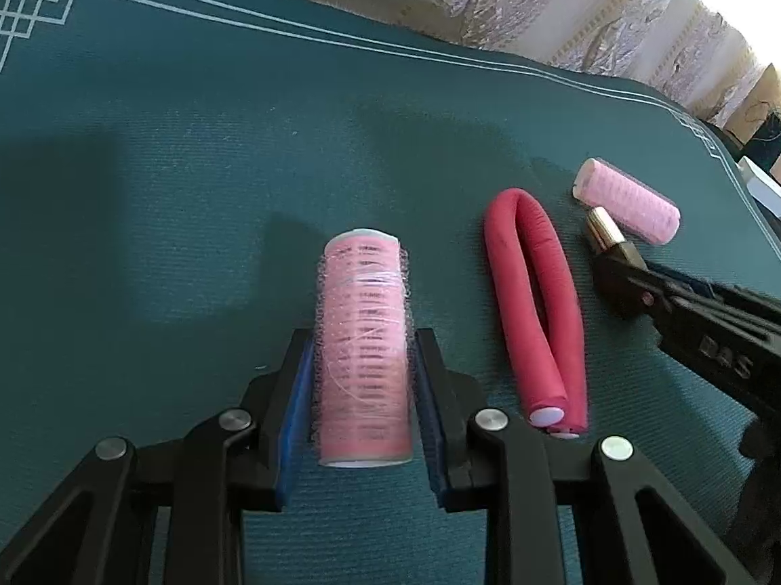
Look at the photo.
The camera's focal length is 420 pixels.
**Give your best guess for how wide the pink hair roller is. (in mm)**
25

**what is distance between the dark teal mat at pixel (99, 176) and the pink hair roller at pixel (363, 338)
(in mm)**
142

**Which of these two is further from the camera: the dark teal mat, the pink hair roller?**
dark teal mat

